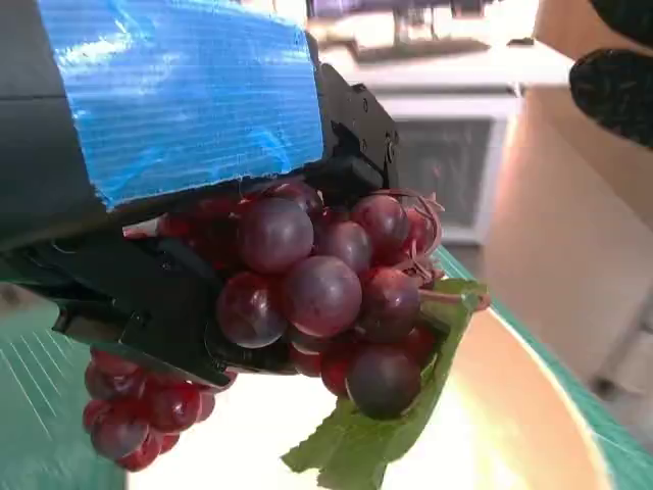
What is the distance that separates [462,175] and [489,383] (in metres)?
1.37

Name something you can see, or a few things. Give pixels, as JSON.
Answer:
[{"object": "green leaf", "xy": [378, 429]}]

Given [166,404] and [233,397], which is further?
[233,397]

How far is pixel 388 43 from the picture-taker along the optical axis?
1.27m

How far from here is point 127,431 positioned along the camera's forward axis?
12.0cm

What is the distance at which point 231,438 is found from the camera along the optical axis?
256mm

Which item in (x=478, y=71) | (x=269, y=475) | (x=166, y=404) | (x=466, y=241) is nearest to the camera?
(x=166, y=404)

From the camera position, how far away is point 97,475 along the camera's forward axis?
248mm

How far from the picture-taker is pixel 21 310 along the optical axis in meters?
0.38

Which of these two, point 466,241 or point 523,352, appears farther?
point 466,241

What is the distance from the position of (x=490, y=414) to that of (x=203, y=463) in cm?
18.4

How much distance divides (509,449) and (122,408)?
22.3cm

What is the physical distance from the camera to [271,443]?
25.3 cm

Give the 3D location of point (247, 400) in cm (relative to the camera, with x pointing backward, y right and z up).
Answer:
(-28.0, -5.5, -10.8)

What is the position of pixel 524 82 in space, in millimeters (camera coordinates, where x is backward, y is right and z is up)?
(-1111, 560, 463)

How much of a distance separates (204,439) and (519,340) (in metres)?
0.21

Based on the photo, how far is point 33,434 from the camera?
0.27 meters

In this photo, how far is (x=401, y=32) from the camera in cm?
129.7
